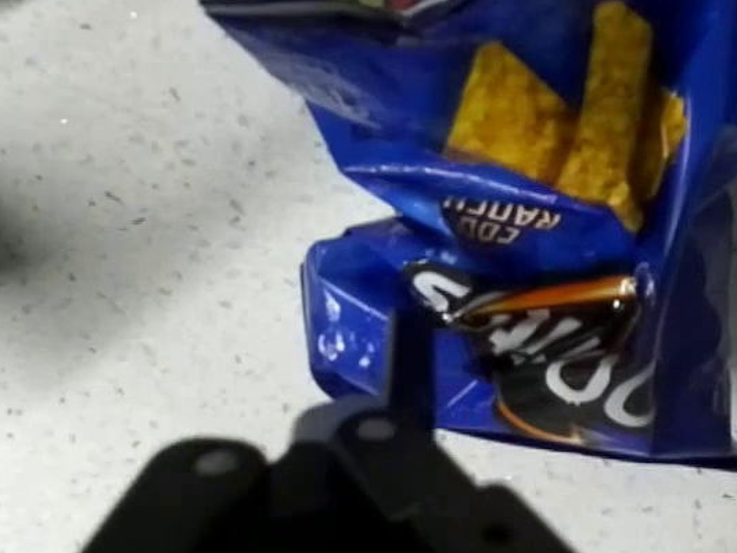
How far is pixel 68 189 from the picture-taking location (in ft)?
0.881

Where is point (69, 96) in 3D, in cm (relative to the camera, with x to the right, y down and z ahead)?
(-7.3, -4.5, 25.4)

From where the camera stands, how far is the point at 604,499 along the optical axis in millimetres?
293

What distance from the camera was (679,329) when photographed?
19.7 centimetres

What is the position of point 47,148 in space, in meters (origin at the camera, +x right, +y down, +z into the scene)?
(-0.082, -0.033, 0.264)

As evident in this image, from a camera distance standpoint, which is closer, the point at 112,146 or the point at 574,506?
the point at 112,146

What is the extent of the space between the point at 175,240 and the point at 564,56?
0.136 metres

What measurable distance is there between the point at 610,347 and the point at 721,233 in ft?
0.108

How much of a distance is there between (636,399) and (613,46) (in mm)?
69

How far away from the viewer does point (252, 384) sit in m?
0.293

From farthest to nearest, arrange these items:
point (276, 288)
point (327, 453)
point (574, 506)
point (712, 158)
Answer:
1. point (574, 506)
2. point (276, 288)
3. point (712, 158)
4. point (327, 453)

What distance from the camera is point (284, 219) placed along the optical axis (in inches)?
10.33

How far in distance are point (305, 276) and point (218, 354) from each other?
0.072 m

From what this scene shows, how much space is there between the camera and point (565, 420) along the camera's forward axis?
8.04 inches

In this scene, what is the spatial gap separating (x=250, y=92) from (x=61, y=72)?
0.047 metres

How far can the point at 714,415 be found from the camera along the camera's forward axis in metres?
0.216

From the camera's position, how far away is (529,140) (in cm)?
16.9

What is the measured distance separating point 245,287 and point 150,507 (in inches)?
6.62

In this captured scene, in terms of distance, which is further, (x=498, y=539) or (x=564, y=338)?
(x=564, y=338)

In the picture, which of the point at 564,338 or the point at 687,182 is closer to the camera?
the point at 687,182

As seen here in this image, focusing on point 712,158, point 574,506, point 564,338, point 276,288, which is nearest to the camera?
point 712,158

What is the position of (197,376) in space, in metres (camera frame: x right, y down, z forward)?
(-0.049, 0.028, 0.295)

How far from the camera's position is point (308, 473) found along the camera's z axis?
12.2cm
